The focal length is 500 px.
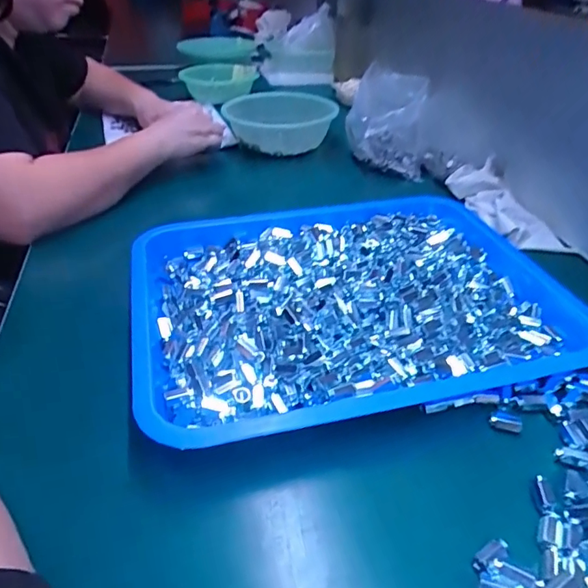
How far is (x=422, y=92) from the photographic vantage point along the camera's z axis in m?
0.722

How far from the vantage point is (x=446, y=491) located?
329 mm

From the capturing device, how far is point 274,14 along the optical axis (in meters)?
1.674

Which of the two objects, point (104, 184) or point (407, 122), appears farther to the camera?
point (407, 122)

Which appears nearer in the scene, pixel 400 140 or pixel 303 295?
pixel 303 295

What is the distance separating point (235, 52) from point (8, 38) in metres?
0.718

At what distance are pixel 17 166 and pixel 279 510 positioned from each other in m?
0.462

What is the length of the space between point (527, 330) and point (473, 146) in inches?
16.55

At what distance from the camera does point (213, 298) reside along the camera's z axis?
0.450m

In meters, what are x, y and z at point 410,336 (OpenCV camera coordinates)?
(0.099, 0.036, 0.423)

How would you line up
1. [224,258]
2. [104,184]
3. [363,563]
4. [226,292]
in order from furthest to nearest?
[104,184] → [224,258] → [226,292] → [363,563]

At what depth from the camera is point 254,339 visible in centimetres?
41.3

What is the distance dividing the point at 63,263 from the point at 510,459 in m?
0.529

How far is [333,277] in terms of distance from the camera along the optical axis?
486 mm

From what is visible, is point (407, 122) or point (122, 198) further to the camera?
point (407, 122)

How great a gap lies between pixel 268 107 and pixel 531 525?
804mm

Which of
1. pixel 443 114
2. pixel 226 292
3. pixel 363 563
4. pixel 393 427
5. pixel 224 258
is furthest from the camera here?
pixel 443 114

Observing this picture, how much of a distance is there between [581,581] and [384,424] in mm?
147

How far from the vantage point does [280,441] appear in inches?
14.11

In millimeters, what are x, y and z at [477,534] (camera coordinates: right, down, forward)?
(111, 146, 302)

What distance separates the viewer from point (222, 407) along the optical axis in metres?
0.359

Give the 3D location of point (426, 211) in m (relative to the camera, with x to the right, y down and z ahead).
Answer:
(0.159, -0.099, 0.597)

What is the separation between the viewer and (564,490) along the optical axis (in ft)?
1.061
